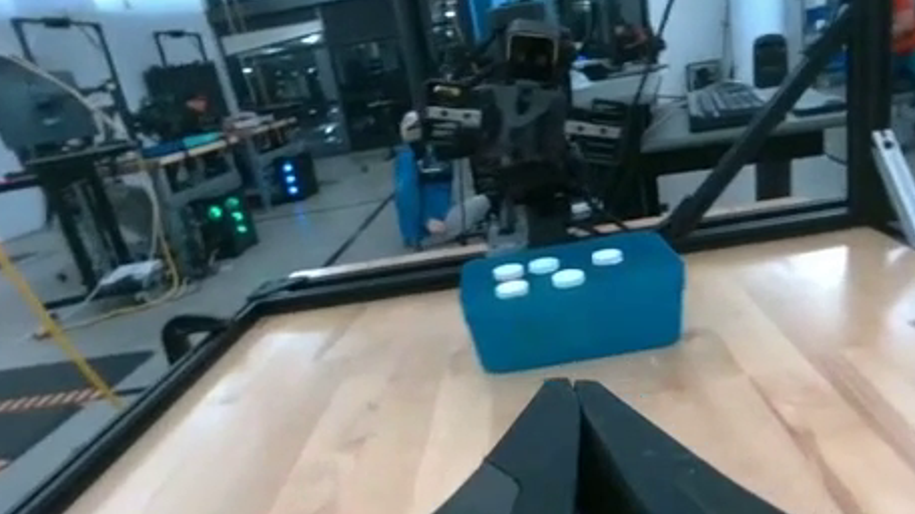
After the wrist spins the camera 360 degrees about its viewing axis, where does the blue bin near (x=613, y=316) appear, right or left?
Right
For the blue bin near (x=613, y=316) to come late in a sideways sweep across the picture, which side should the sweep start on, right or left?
Left
